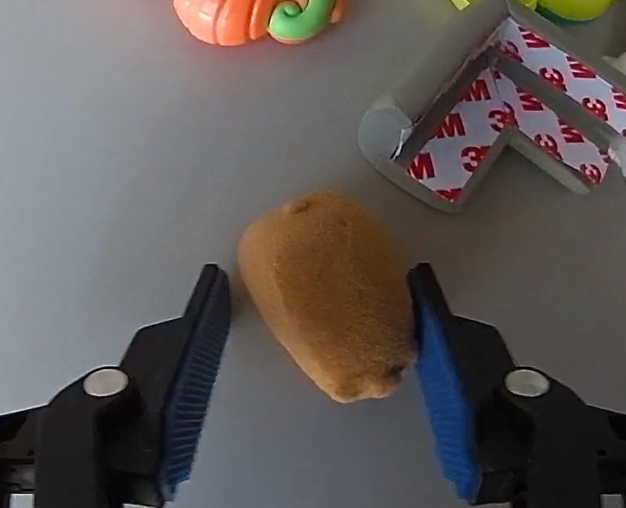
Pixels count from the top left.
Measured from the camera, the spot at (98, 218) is 13.1 cm away.
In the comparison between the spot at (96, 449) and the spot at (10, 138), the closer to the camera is the spot at (96, 449).
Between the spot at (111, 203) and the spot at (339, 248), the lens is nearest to the spot at (339, 248).
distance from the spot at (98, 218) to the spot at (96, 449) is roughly 7.7 cm
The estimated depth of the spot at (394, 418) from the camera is 12.5 cm.
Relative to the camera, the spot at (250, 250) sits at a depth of 10.6 cm.
